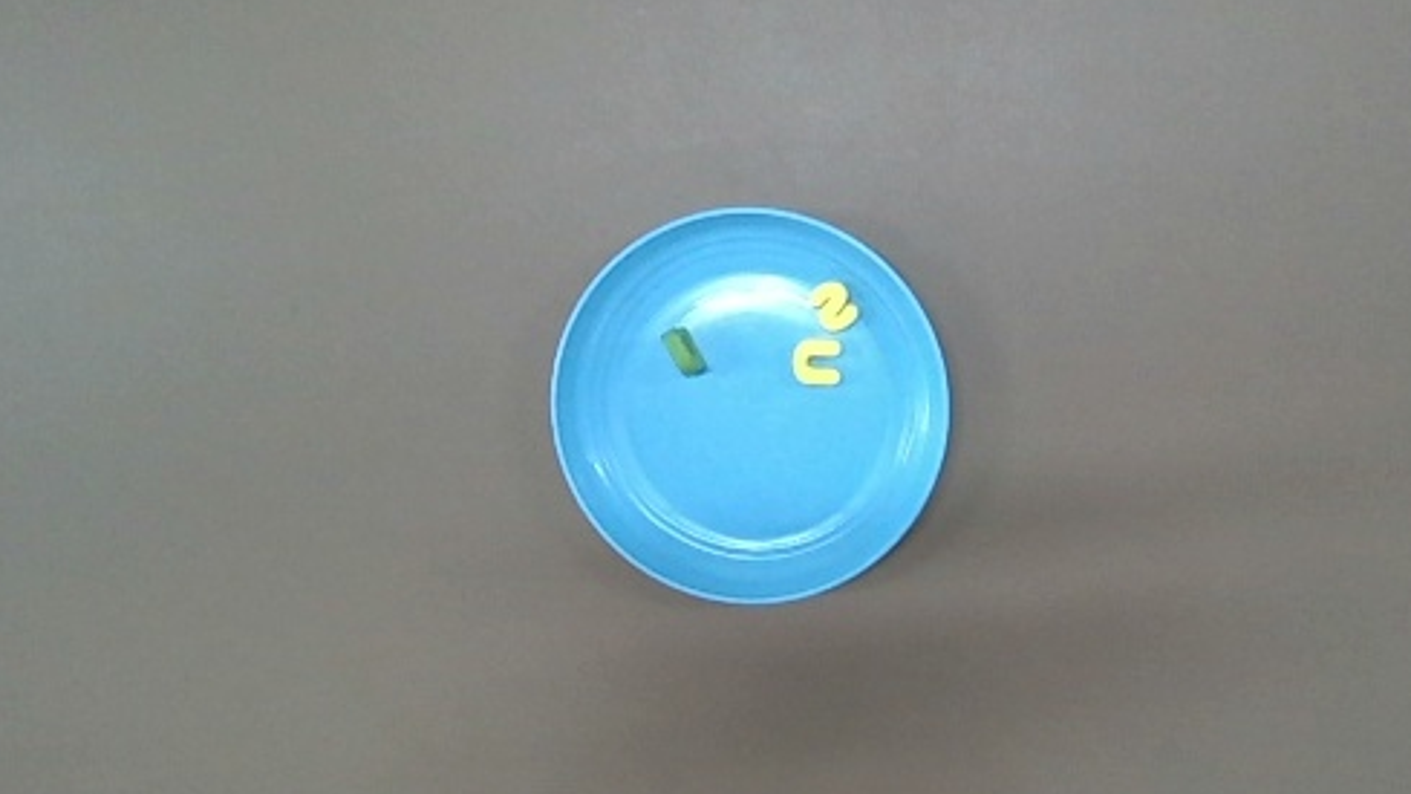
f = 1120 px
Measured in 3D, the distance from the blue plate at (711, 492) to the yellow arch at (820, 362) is 3.4 inches.
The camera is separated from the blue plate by 22.6 inches.
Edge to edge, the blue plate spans 7.7 inches.
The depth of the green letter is 22.1 inches.
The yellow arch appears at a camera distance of 22.2 inches.
